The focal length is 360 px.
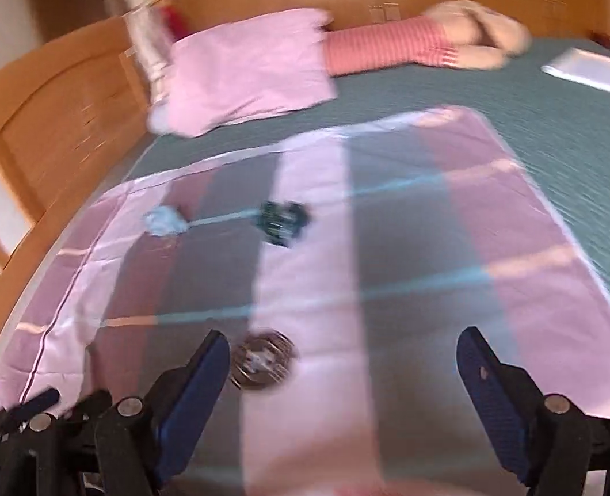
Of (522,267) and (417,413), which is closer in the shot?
(417,413)

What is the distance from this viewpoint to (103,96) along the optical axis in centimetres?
86.8

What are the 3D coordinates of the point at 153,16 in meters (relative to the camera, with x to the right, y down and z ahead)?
(-0.591, -0.841, 1.019)

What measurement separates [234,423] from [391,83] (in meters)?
0.902

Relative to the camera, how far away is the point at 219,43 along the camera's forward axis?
0.976 m

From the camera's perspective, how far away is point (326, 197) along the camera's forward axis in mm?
561

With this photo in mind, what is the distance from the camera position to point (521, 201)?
43.3cm

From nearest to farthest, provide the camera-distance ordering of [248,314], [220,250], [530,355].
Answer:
1. [530,355]
2. [248,314]
3. [220,250]

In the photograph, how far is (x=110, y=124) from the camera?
0.908 meters

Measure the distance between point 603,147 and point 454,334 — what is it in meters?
0.511

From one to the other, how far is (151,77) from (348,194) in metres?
0.980

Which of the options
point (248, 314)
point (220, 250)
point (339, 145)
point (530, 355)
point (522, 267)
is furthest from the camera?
point (339, 145)

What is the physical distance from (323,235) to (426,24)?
875 mm

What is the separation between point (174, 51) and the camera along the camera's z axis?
0.970 meters

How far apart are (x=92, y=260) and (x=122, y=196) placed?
9.25 inches

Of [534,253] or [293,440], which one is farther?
[534,253]

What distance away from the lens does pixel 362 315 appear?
0.382 meters

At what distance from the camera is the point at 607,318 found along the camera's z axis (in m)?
0.272

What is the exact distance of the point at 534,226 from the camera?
395mm

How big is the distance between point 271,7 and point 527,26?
3.540 feet

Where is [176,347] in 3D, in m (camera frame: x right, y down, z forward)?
(-0.165, 0.126, 0.419)

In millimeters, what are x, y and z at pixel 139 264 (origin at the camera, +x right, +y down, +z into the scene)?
(-289, 29, 570)

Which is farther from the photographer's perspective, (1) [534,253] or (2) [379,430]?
(1) [534,253]
